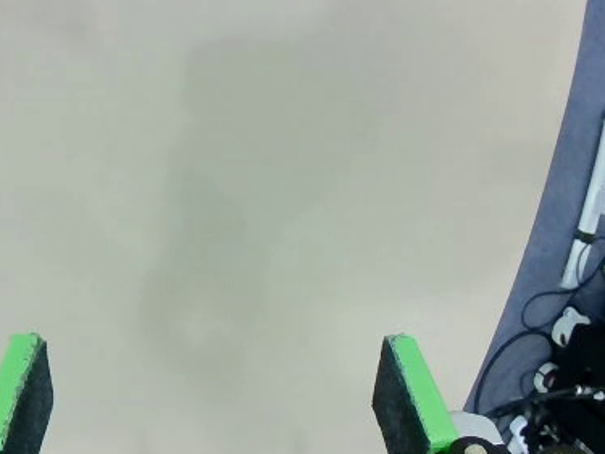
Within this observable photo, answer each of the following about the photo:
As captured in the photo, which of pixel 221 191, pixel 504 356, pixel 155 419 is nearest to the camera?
pixel 221 191

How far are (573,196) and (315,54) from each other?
1371mm

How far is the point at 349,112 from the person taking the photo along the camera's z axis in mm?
319

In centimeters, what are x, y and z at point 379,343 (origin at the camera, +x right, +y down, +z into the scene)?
(5.0, 7.3, 36.3)

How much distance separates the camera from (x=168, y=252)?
0.313m

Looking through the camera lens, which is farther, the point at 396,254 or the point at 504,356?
the point at 504,356

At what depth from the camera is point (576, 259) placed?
149.7 cm

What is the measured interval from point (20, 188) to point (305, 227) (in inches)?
6.28

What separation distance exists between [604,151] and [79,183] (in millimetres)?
1486

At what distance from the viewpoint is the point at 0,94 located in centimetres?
26.8

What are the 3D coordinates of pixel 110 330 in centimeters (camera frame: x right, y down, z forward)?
(-10.8, 6.0, 31.6)

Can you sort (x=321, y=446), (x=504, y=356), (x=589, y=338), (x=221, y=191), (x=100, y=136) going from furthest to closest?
(x=504, y=356)
(x=589, y=338)
(x=321, y=446)
(x=221, y=191)
(x=100, y=136)

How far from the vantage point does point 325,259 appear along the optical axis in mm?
338

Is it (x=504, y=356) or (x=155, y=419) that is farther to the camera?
(x=504, y=356)

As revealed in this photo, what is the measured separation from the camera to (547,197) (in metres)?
1.442

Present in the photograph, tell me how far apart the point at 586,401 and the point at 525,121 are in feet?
4.225

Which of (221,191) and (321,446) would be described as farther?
(321,446)

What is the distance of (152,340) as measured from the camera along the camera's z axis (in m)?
0.324

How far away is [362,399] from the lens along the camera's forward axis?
0.371 meters

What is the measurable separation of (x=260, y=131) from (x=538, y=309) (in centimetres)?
143.3

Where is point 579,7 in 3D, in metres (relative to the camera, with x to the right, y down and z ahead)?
(0.191, -0.143, 0.342)

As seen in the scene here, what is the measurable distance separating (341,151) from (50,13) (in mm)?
174

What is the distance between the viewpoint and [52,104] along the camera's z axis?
27.6 centimetres
